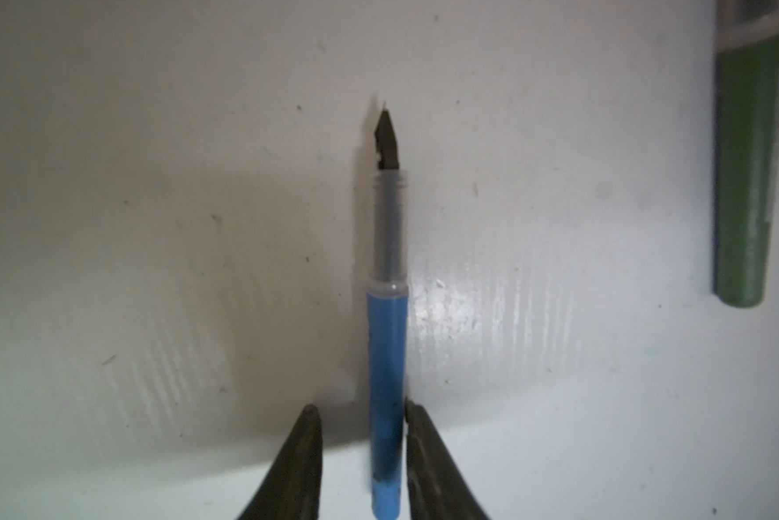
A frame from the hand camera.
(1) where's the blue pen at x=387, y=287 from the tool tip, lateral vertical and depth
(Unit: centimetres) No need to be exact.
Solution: 1 to the right, 4 up, 1 forward
